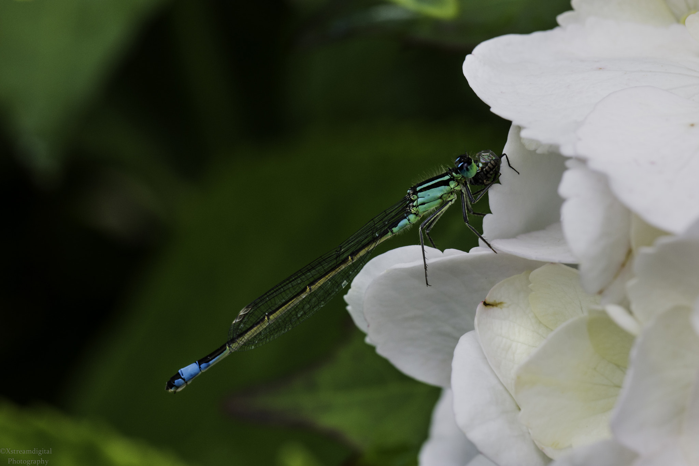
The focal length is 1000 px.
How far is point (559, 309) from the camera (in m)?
0.077
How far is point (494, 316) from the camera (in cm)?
7.7
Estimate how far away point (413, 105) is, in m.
0.149
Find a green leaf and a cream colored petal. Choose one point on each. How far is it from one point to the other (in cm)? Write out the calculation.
Green leaf: pixel (352, 399), depth ≈ 10.3 cm
Cream colored petal: pixel (432, 309), depth ≈ 8.3 cm
Offset across the image ≈ 1.3 cm
Depth offset = 10.3 − 8.3 = 2.0 cm
Total distance = √(offset across the image² + depth offset²) = √(1.3² + 2.0²) = 2.4 cm
